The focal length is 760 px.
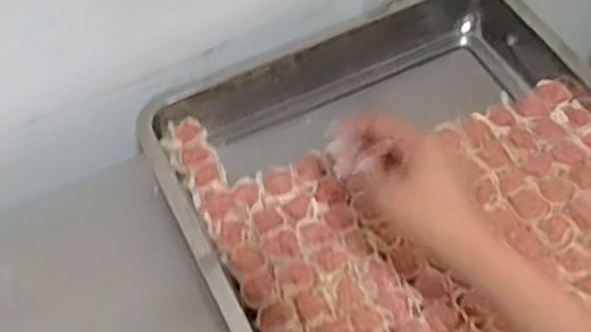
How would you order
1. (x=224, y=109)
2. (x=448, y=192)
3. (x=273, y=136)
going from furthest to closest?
(x=224, y=109), (x=273, y=136), (x=448, y=192)

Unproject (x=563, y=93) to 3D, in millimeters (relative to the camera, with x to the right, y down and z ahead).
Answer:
(240, -64, 703)

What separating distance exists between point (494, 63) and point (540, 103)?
8.6 centimetres

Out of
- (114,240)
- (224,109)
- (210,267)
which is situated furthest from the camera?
(224,109)

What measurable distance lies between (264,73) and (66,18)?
0.238 m

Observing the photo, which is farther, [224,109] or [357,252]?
[224,109]

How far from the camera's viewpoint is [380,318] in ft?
1.918

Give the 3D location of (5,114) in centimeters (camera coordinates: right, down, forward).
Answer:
(-26.6, -4.7, 68.7)

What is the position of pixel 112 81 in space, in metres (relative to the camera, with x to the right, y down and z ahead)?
(-0.170, -0.078, 0.701)

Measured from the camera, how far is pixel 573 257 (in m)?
0.610

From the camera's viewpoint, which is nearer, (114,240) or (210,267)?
(210,267)

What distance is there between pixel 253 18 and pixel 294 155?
0.143 meters

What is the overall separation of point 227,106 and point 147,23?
17.1cm

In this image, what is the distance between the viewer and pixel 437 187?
46.9 centimetres

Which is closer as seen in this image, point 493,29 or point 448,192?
point 448,192

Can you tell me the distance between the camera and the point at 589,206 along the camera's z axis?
2.082 feet

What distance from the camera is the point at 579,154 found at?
66.8 centimetres

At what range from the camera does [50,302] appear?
62.8 cm

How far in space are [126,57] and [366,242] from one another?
278 millimetres

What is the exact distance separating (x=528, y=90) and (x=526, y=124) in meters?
0.040

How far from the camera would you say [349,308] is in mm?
590

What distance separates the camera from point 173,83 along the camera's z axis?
724mm

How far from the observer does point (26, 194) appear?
0.709 m
